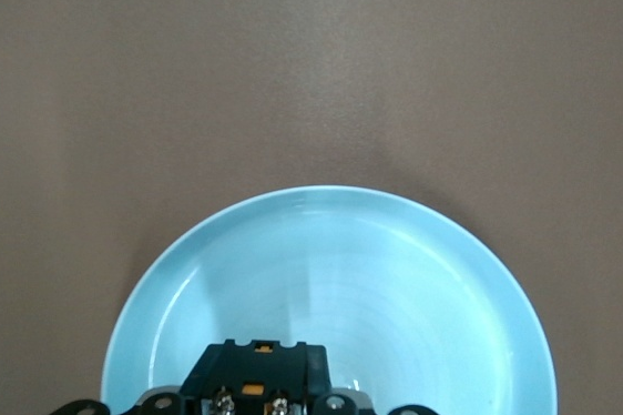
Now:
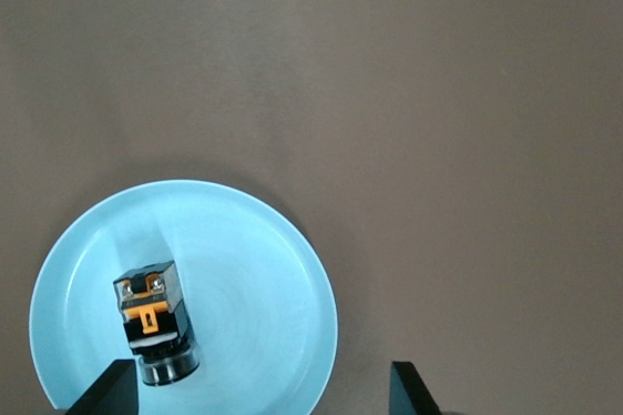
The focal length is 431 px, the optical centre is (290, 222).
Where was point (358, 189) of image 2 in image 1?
[606, 257]
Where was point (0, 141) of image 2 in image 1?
[127, 80]
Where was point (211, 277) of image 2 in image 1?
[371, 335]
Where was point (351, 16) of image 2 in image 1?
out of view
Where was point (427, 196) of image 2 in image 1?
out of view
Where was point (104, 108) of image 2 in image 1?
[280, 64]
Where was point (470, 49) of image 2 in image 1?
out of view
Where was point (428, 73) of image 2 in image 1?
out of view
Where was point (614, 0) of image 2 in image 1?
out of view
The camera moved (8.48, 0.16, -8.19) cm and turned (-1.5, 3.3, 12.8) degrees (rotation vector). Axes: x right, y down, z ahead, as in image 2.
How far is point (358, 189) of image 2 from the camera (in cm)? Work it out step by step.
Match in image 1: (606, 257)
Lens distortion: small
Without the rotation = (606, 257) rotated by (1.5, -3.3, -12.8) degrees = (568, 179)
Parallax in x = 568 - 358 = 210 px
Pixels from centre = 568 - 290 = 278 px
Depth = (focal length × move right - pixels from centre × move ahead) / parallax = (431 × 8.48 - 278 × (-8.19)) / 210 = (3654.88 - (-2276.82)) / 210 = 5931.7 / 210 = 28.2 cm
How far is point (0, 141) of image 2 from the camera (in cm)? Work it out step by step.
Match in image 1: (127, 80)
Lens distortion: small
Without the rotation = (127, 80) rotated by (1.5, -3.3, -12.8) degrees = (67, 108)
Parallax in x = 67 - 0 = 67 px
Pixels from centre = 67 - 290 = -223 px
Depth = (focal length × move right - pixels from centre × move ahead) / parallax = (431 × 8.48 - (-223) × (-8.19)) / 67 = (3654.88 - 1826.37) / 67 = 1828.51 / 67 = 27.3 cm
